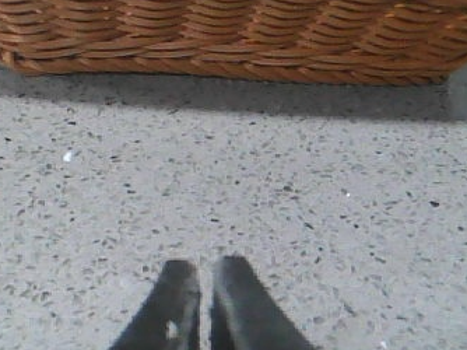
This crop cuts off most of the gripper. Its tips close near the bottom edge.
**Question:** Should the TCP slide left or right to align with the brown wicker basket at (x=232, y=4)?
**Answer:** Right

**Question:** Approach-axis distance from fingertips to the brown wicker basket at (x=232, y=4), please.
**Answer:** 12.7 cm

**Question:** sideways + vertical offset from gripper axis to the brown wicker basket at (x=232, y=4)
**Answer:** 1.1 cm to the right, 3.6 cm up

